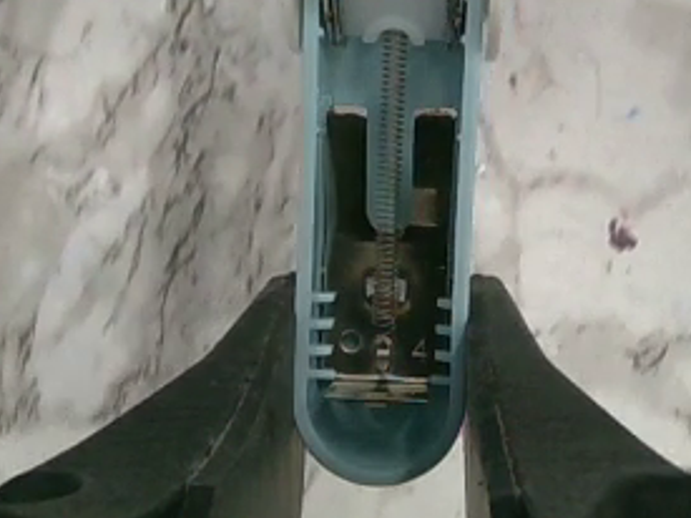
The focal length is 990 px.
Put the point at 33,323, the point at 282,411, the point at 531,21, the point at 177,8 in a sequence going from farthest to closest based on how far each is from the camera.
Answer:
the point at 531,21 → the point at 177,8 → the point at 33,323 → the point at 282,411

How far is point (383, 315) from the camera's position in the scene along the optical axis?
0.414 feet

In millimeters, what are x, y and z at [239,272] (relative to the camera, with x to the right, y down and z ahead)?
(-25, 3, 245)

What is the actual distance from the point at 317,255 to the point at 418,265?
0.043 ft

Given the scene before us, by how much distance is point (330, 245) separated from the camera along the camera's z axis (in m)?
0.128

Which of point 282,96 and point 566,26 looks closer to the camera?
point 282,96

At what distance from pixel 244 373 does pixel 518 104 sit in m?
0.185

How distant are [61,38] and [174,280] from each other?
6.6 cm

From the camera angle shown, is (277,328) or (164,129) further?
(164,129)

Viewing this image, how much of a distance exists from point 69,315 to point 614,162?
0.499 feet

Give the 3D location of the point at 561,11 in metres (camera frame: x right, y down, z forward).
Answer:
(0.063, -0.073, 0.281)

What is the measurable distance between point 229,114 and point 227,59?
15 mm

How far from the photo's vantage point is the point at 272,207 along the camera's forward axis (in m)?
0.250

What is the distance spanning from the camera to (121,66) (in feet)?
0.809

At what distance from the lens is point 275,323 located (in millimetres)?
124

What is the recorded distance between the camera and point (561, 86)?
0.277 m

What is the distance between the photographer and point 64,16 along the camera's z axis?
245 millimetres

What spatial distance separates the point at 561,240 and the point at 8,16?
0.503ft

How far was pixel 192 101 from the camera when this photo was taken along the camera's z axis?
0.818 ft

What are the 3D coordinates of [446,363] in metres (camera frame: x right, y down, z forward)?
(0.013, 0.013, 0.124)

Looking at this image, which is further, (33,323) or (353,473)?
(33,323)

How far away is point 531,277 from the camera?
26.5 centimetres

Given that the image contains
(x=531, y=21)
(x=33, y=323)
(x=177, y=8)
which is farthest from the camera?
(x=531, y=21)
